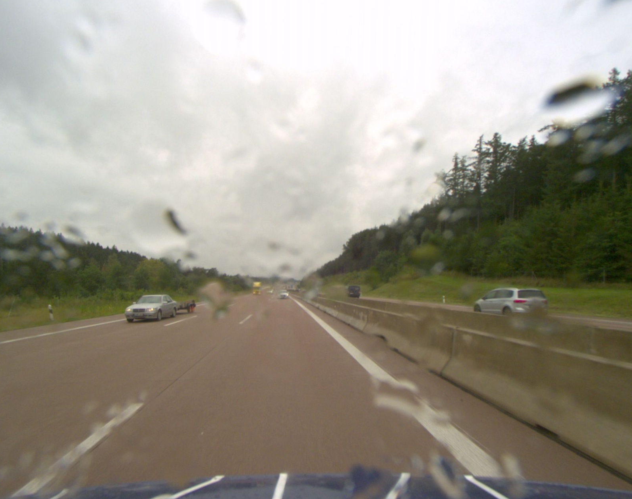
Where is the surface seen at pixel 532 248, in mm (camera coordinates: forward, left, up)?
(54420, -30032, -321)

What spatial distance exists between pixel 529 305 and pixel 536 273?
41932 mm

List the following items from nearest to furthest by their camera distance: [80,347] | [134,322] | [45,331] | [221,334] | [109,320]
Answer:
[80,347], [221,334], [45,331], [134,322], [109,320]

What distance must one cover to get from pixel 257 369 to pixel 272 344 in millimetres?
3172

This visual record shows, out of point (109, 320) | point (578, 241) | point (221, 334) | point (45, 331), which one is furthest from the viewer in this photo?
point (578, 241)

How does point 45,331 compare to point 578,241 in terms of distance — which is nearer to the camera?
point 45,331

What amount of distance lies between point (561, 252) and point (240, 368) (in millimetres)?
54020

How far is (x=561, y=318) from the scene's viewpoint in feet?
53.0

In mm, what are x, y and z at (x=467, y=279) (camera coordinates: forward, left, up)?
(70404, -27767, -5989)

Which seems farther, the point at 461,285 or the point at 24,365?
the point at 461,285

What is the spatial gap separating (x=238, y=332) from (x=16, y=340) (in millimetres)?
8257

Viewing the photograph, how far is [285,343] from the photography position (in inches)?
410

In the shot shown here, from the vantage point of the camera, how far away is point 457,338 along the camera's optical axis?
1038 cm

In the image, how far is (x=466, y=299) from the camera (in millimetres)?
51684

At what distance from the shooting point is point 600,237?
43.0 metres

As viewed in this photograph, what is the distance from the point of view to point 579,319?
16231 millimetres

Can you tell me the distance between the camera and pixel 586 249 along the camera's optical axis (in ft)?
148

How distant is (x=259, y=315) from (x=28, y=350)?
520 inches

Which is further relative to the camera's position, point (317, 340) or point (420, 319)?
point (420, 319)

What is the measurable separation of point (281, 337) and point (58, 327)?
1251 centimetres

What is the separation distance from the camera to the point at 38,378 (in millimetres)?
6685

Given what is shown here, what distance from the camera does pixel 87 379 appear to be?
6.47 metres

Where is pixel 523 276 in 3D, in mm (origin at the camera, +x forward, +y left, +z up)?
(55460, -29727, -4280)
